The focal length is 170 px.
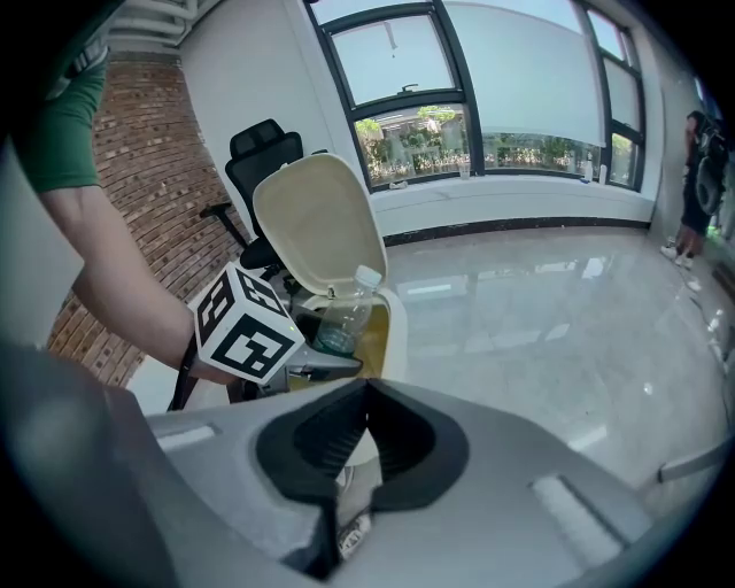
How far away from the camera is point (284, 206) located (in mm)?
218

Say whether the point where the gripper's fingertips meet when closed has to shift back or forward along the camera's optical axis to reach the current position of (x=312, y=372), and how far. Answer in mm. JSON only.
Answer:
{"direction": "forward", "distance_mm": 89}

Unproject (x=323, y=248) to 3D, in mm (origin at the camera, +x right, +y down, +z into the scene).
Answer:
(-77, -77, 277)

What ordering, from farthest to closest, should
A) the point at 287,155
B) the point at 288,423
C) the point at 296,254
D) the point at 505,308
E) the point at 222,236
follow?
the point at 222,236
the point at 287,155
the point at 505,308
the point at 296,254
the point at 288,423

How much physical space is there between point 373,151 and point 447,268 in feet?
3.613

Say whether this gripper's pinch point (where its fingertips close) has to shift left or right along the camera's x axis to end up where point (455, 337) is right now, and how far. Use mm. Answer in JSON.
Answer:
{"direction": "right", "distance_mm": 349}

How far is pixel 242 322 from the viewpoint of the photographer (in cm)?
11.7

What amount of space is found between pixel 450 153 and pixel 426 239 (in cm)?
76.4

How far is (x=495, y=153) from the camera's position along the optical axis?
99.2 centimetres

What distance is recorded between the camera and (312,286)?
33.4 cm

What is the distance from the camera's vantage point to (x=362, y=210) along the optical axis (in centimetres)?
21.4

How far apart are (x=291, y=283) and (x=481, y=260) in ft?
4.313

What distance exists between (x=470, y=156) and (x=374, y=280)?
159.4 cm

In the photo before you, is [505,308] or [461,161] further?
[461,161]

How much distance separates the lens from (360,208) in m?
0.212

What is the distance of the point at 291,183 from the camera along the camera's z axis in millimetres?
190

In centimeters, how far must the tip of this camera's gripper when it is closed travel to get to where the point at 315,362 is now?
10.7

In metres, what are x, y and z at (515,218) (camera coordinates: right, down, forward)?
(1.119, -0.586, 1.033)

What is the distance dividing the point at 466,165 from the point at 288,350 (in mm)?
1567

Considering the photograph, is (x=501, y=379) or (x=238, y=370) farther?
(x=501, y=379)

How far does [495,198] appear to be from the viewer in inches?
38.45

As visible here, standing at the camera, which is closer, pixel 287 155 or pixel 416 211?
pixel 287 155

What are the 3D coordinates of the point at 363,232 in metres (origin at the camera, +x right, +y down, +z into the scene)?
(-0.009, -0.090, 0.242)

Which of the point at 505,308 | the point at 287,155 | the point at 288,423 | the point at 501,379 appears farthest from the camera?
the point at 287,155

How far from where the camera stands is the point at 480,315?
0.670 metres

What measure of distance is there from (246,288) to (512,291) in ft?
3.244

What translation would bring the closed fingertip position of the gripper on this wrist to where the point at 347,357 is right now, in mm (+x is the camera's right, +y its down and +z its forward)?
(-23, 32, 117)
